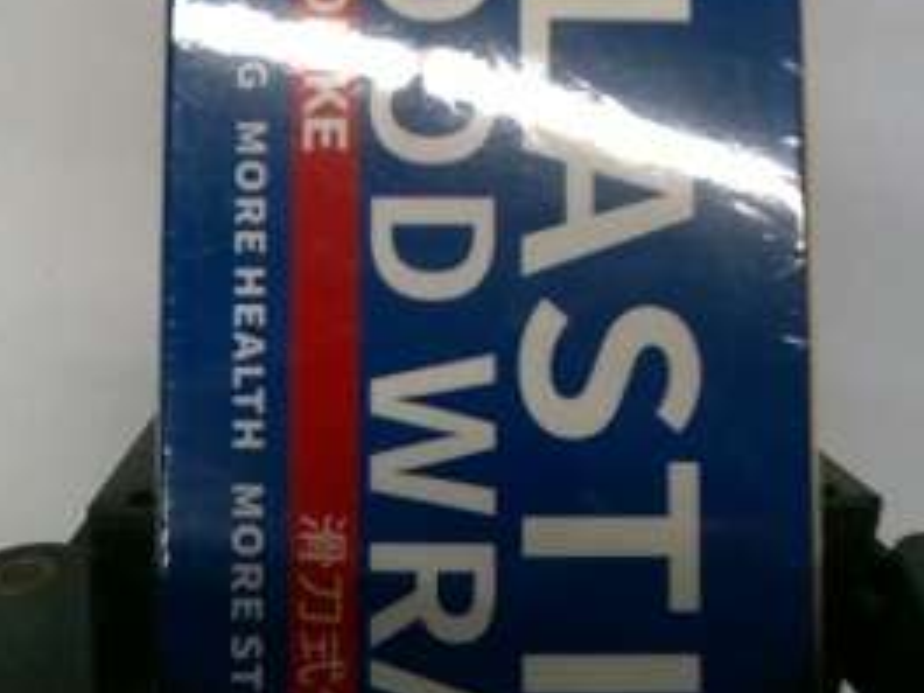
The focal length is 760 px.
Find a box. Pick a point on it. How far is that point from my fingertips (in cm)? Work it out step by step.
Where the fingertips would meet: at (443, 429), depth ≈ 11.2 cm
Box: at (484, 540), depth ≈ 5.4 cm
Forward = object depth − fingertip depth = 5.4 − 11.2 = -5.8 cm
Right of the fingertips ≈ -0.2 cm
Down from the fingertips ≈ 0.4 cm
Total distance = √(forward² + right² + down²) = √((-5.8)² + (-0.2)² + 0.4²) = 5.8 cm
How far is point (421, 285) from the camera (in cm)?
5.4
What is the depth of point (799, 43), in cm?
5.5
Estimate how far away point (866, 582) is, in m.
0.063
